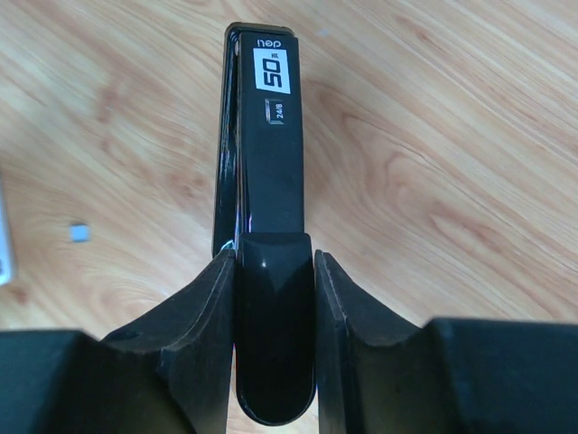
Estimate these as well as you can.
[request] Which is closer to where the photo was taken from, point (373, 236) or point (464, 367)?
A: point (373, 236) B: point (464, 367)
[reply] B
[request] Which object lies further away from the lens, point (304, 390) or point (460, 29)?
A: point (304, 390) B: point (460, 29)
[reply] B
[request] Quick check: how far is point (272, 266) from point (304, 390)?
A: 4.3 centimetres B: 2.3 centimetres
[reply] A
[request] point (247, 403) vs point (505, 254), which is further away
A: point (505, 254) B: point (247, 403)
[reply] A
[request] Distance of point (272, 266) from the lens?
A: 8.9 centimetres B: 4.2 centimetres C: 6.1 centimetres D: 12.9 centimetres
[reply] D
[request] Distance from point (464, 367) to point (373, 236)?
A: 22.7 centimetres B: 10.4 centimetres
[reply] A
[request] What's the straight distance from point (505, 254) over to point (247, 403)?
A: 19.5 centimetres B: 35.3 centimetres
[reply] A
